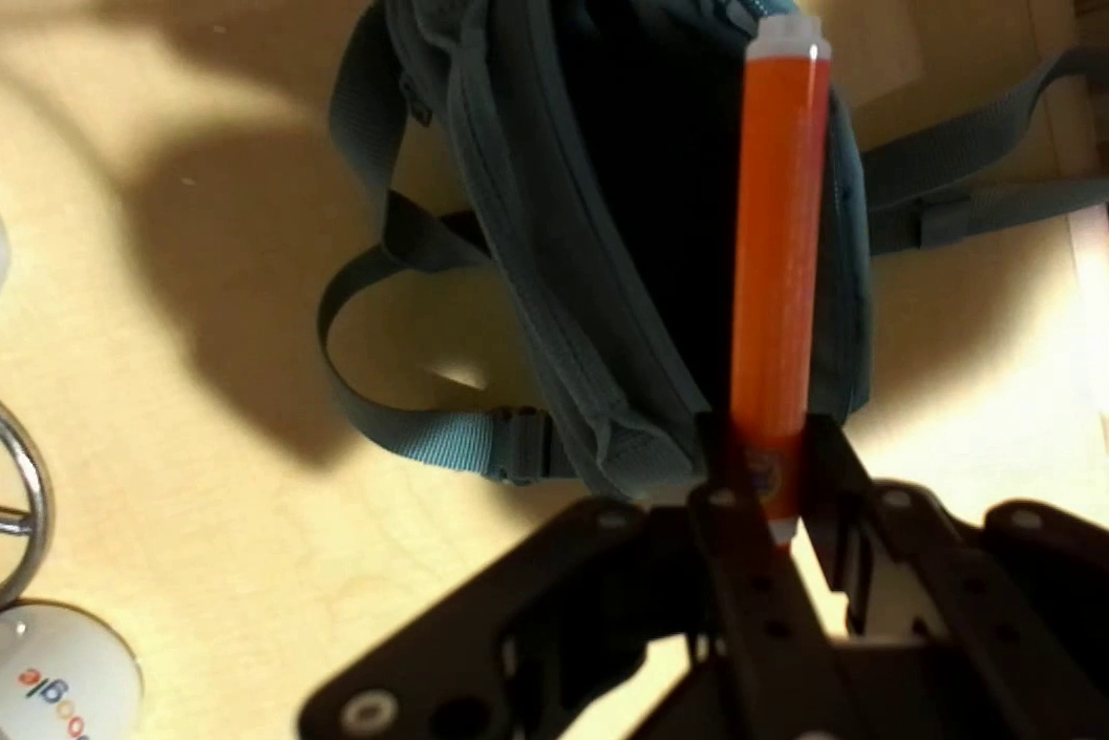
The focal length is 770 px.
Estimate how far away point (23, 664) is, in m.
0.343
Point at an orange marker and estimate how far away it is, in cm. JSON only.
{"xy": [787, 75], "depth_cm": 13.9}
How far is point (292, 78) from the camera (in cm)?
33.1
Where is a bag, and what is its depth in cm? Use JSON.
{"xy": [587, 213], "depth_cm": 20.0}
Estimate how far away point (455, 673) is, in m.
0.088
